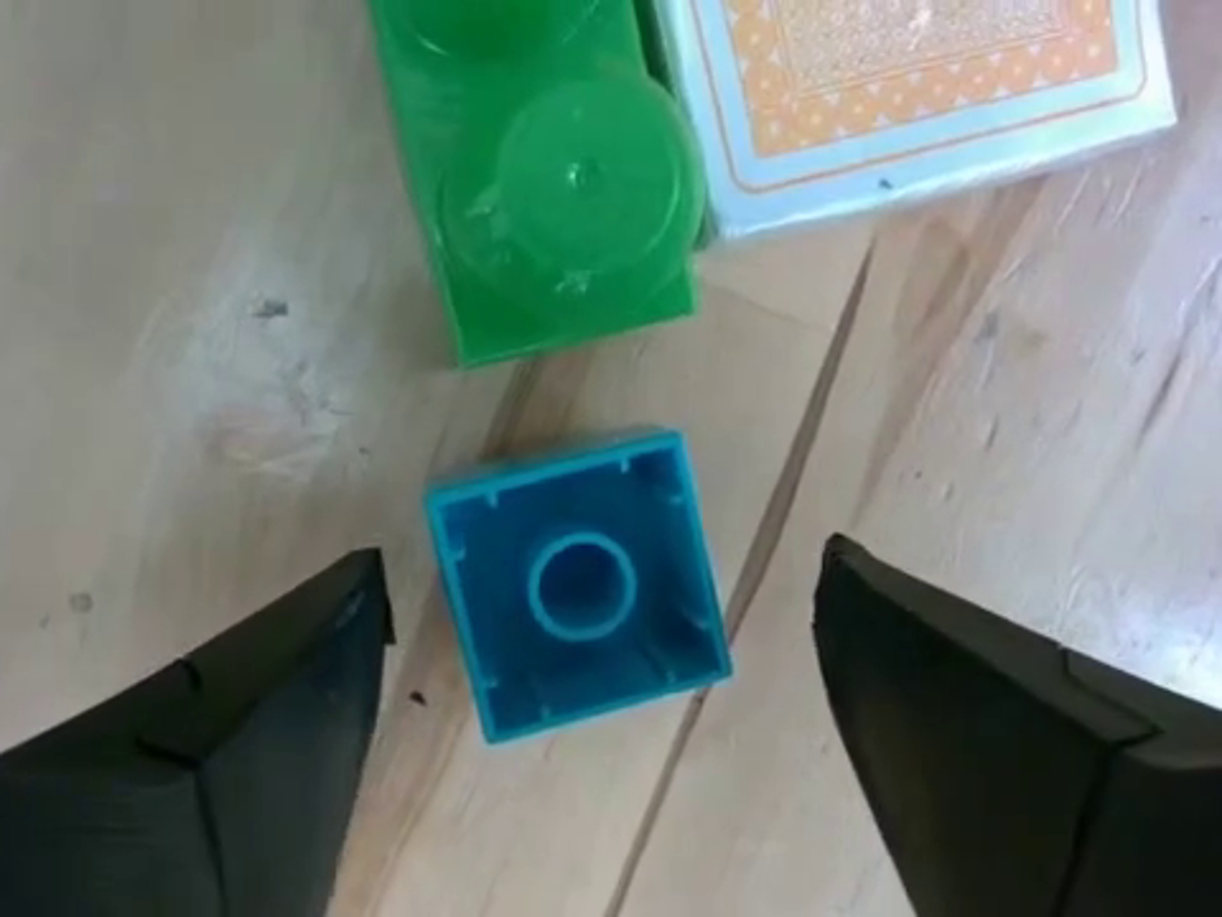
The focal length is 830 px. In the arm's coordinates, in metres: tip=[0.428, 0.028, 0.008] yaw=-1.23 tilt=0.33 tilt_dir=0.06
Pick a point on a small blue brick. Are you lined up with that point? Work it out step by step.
Small blue brick: at (566, 531)
Going straight down, the gripper lands at: (616, 589)
Offset right in the picture ≈ -0.006 m
Offset up in the picture ≈ 0.007 m
Picture right, in the arm's axes = (cos(yaw), sin(yaw)) = (cos(-1.23), sin(-1.23)) = (0.334, -0.942)
Picture up, in the arm's axes = (-sin(yaw), cos(yaw)) = (0.942, 0.334)
Move = offset right × picture right + offset up × picture up = -0.006 × (0.334, -0.942) + 0.007 × (0.942, 0.334) = (0.005, 0.008) m
Target = tip + move = (0.428, 0.028) + (0.005, 0.008) = (0.433, 0.036) m
Length of the move = √(0.005² + 0.008²) = 0.009 m
Lined up (within 0.02 m)? 0.009 < 0.02, so yes
